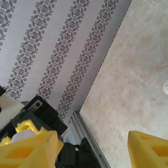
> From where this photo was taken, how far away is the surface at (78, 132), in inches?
I'd estimate 27.6 inches.
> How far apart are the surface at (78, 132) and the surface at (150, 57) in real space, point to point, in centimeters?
Close to 49.1 centimeters.
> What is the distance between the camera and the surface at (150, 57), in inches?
About 17.2 inches from the camera.
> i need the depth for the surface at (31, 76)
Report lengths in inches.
It's roughly 26.9 inches from the lens.
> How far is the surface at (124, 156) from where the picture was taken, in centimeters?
Close to 40.8 centimeters.
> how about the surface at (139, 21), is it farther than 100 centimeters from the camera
nope
